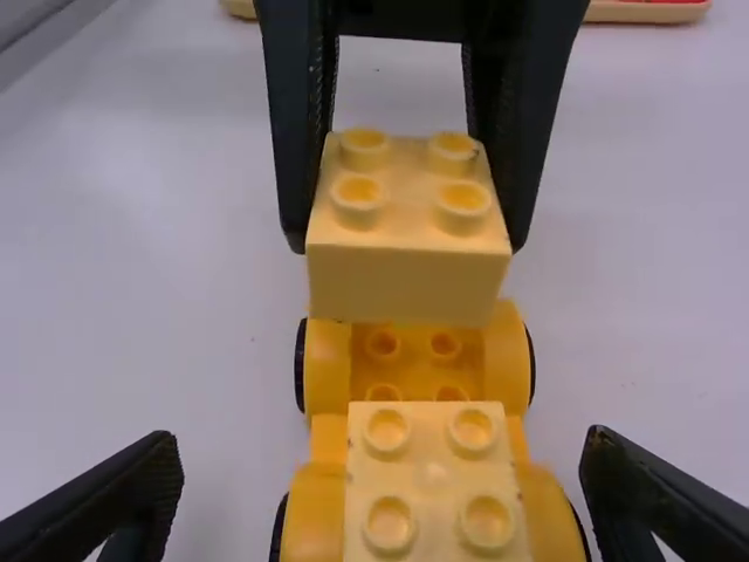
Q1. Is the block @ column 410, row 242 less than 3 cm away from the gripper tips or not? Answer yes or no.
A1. no

